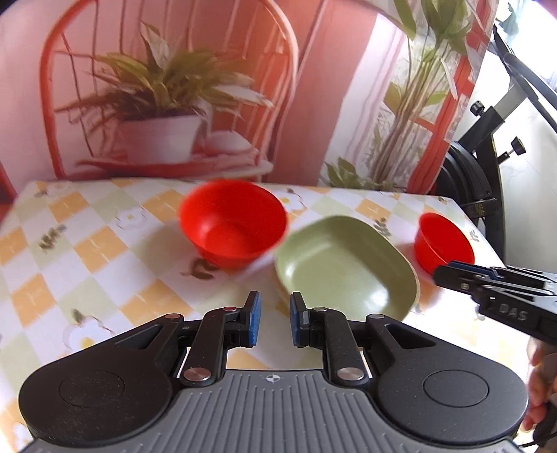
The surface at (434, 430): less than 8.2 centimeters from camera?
Yes

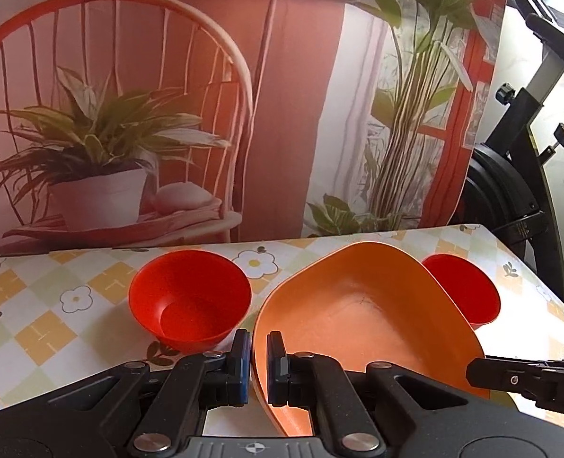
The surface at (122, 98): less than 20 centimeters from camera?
No

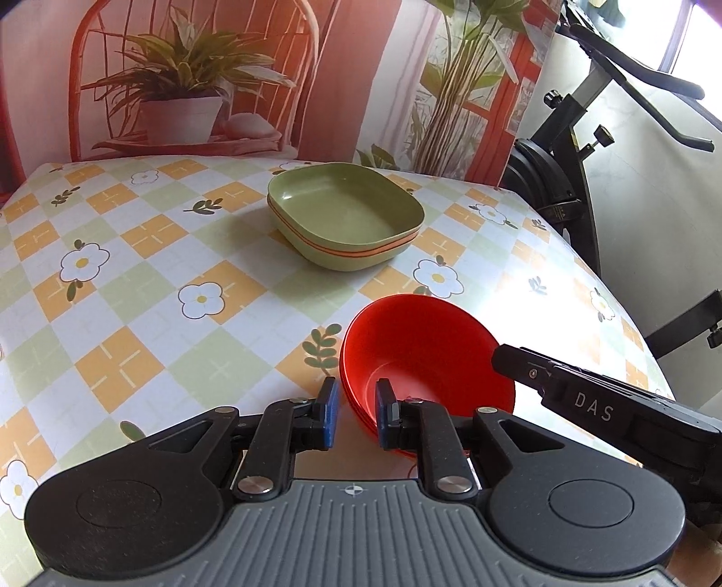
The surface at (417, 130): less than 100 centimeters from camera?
Yes

